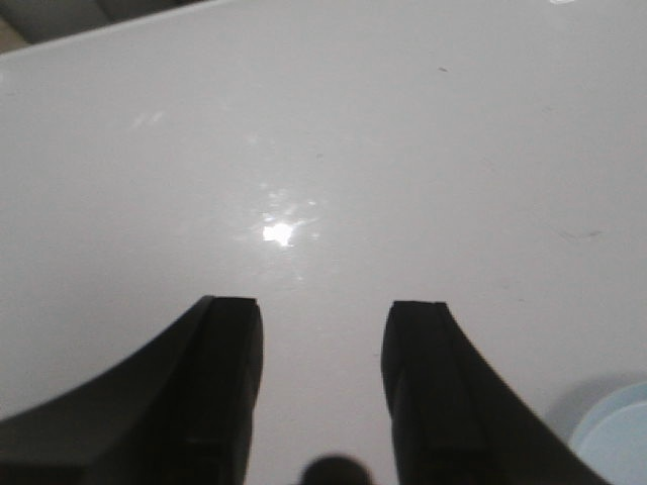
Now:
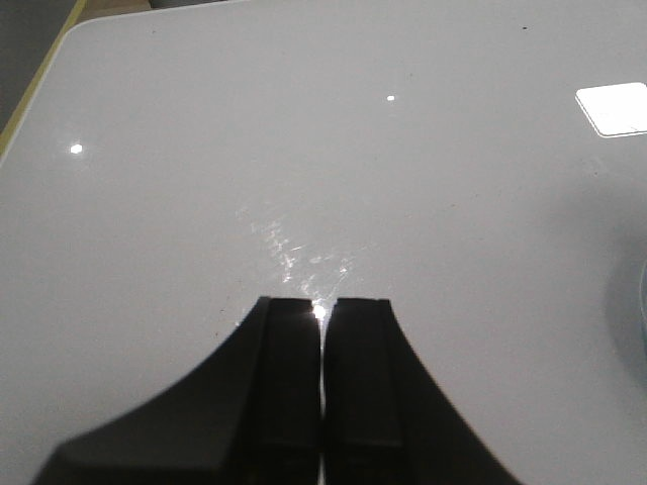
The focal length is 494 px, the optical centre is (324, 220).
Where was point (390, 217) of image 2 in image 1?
[302, 381]
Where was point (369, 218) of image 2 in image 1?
[279, 384]
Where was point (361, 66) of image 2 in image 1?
[258, 140]
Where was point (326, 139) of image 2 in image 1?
[225, 265]
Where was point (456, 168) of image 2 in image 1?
[369, 301]
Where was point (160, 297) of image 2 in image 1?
out of view
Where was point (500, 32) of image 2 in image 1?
[415, 76]
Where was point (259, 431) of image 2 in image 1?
on the gripper
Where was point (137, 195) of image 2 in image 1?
[20, 366]
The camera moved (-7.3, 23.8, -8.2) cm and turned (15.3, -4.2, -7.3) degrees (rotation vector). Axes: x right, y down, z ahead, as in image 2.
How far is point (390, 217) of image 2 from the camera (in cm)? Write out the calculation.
Same point in image 1: (302, 381)
Lens distortion: small
With the camera's turn undone = (302, 381) rotated by (-15.3, 4.2, 7.3) degrees = (306, 542)
Shift in y = 542 - 217 = 325 px
Pixels from centre = 542 - 220 = 322 px
Depth = (focal length * move down - pixels from centre * move ahead) / shift = (494 * 23.8 - 322 * (-8.2)) / 325 = (11757.2 - (-2640.4)) / 325 = 14397.6 / 325 = 44.3 cm
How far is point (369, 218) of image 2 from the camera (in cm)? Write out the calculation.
Same point in image 1: (279, 384)
Lens distortion: small
With the camera's turn undone = (279, 384) rotated by (-15.3, 4.2, 7.3) degrees = (279, 541)
Shift in y = 541 - 218 = 323 px
Pixels from centre = 541 - 220 = 321 px
Depth = (focal length * move down - pixels from centre * move ahead) / shift = (494 * 23.8 - 321 * (-8.2)) / 323 = (11757.2 - (-2632.2)) / 323 = 14389.4 / 323 = 44.5 cm
